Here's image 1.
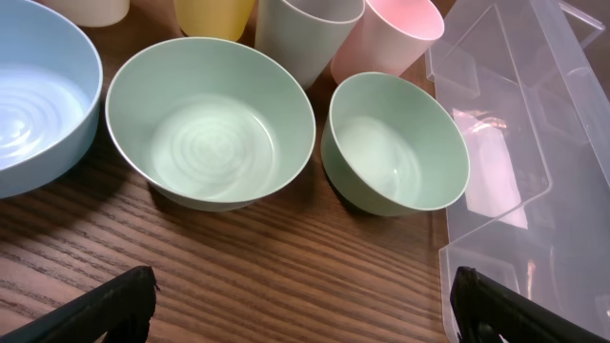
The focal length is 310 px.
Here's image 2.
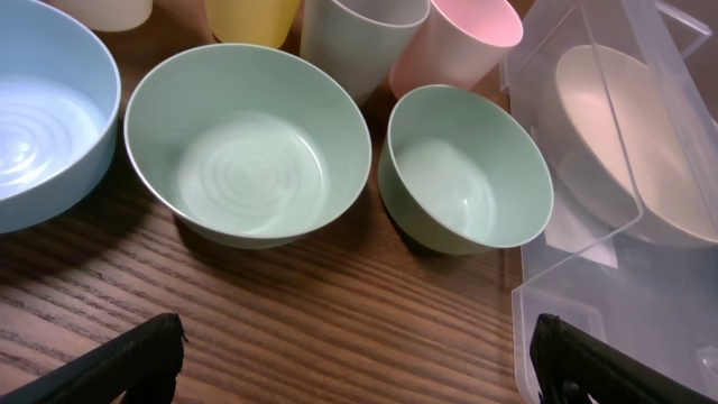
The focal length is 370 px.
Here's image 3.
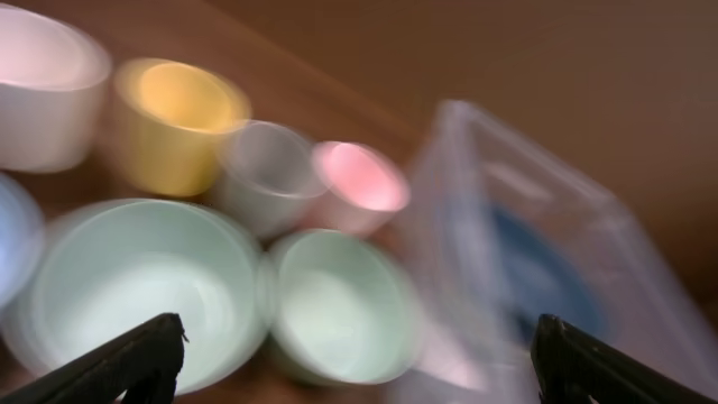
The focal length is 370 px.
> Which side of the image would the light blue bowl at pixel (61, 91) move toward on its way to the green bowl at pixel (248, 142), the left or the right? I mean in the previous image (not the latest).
right
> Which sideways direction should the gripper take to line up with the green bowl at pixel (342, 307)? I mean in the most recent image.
left
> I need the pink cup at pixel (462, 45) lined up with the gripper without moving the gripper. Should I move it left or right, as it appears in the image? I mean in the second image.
left
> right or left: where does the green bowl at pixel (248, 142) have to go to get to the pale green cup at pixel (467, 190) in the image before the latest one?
right
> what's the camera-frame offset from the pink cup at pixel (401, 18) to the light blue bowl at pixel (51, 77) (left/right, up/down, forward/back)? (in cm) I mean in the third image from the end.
left: 25cm, down: 7cm, back: 7cm
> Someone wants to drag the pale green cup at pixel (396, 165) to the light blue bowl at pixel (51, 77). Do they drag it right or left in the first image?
left
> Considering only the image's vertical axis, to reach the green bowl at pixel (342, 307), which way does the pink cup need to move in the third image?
down
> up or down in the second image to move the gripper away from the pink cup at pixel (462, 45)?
down
